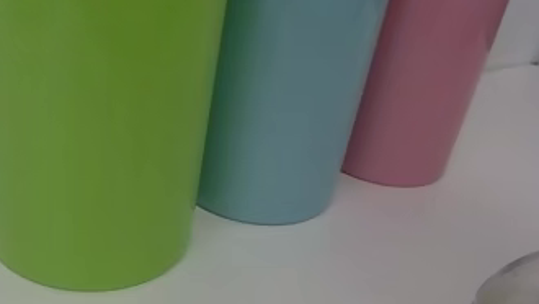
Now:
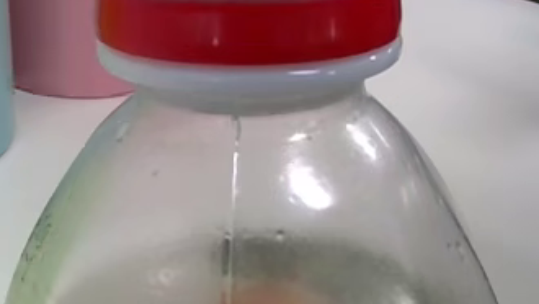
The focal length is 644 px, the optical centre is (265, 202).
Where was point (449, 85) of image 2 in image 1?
out of view
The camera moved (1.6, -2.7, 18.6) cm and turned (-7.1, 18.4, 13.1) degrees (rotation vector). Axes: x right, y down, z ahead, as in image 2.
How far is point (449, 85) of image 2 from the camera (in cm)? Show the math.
In image 1: out of view, so can't triangulate
Depth by eye ≈ 55.5 cm
